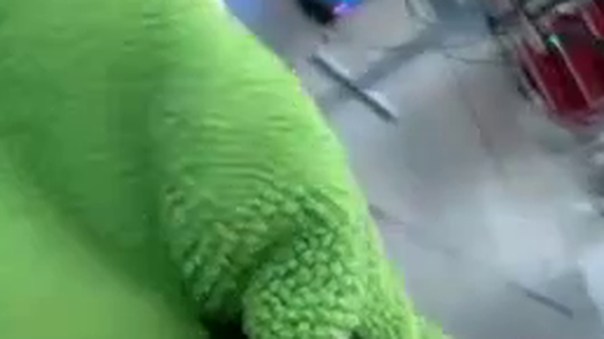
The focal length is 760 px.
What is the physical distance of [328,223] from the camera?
0.10 meters

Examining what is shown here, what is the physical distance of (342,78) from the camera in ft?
12.14

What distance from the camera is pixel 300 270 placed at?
0.09 metres

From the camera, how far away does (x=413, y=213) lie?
357.7 cm

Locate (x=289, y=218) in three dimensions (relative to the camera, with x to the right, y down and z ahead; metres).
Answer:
(-0.002, 0.006, 0.096)

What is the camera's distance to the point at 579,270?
4.26 m

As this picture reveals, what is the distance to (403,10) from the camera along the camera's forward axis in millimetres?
3948

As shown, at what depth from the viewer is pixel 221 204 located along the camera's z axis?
0.10 meters

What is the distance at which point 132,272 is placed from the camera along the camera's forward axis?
103mm

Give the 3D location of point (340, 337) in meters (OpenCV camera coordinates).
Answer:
(0.004, 0.020, 0.092)

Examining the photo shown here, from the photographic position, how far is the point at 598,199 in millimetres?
4226
